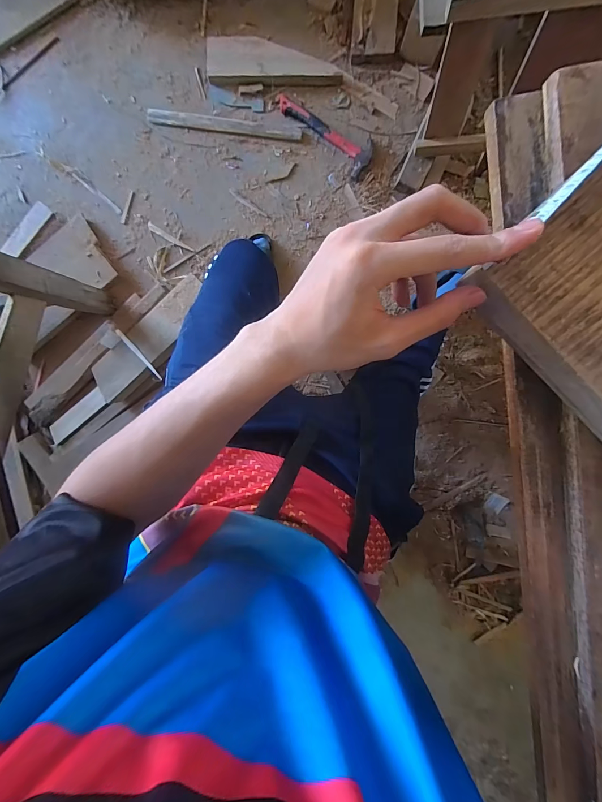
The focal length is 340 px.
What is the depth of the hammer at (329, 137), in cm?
105.6
